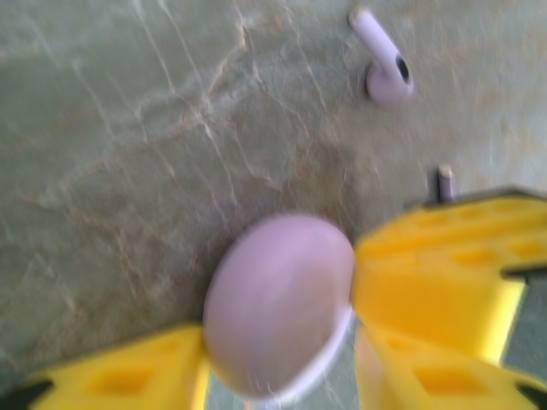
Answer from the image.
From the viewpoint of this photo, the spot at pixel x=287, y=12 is 9.0 cm away.
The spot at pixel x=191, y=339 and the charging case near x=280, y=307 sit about 2.0 cm from each other.
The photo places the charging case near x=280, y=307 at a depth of 8.0 cm.
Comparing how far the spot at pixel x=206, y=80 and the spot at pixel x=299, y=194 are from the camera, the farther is the spot at pixel x=299, y=194.
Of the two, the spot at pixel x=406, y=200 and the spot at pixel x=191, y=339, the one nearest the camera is the spot at pixel x=191, y=339.
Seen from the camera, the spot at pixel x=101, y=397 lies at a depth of 5.8 cm.
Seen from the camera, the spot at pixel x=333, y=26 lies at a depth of 10.2 cm.
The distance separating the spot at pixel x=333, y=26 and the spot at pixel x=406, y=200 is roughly 8.3 cm.
